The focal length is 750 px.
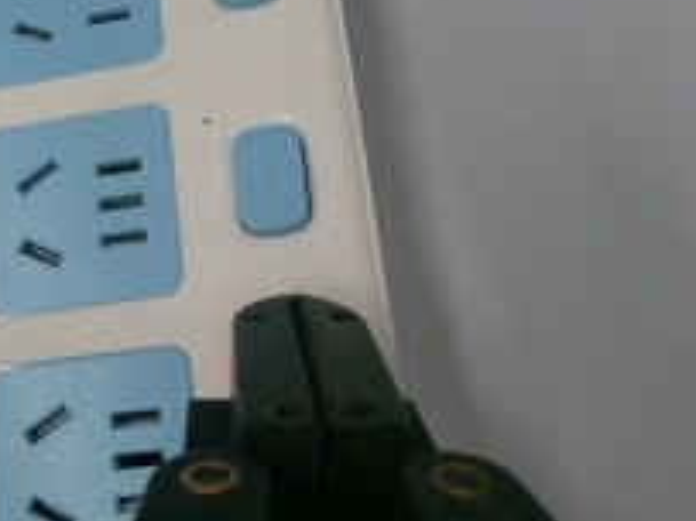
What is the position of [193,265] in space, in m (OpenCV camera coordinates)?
(-0.025, 0.001, 0.117)

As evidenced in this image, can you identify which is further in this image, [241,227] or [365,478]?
[241,227]

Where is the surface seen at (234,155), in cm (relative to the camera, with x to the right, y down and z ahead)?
(-1.9, -1.7, 12.1)

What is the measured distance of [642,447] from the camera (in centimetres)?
13.8

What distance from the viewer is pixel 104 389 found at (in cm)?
11.1

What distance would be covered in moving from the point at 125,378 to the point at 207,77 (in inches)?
2.07

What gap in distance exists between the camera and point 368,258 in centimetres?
11.8

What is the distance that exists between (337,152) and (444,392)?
4.9 centimetres

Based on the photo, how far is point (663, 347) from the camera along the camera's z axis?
14.3 centimetres

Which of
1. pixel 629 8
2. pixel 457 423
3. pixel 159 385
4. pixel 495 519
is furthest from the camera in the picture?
pixel 629 8

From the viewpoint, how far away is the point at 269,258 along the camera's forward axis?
0.385 feet

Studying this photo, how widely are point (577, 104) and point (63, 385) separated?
4.37 inches

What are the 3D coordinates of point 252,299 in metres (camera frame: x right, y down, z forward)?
(-0.015, 0.006, 0.115)

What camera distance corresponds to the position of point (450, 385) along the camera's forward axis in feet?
0.464

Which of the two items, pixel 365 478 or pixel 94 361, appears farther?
pixel 94 361

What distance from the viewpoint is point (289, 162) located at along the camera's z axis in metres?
0.120

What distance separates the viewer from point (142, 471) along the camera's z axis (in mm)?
108

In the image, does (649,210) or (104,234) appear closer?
(104,234)

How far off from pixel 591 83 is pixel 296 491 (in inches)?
4.52

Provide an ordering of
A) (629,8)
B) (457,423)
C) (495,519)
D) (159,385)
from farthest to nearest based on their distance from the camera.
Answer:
1. (629,8)
2. (457,423)
3. (159,385)
4. (495,519)

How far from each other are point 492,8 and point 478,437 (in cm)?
8.7

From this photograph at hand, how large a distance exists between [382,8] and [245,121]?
5.5 centimetres

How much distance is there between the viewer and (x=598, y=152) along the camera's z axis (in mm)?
154
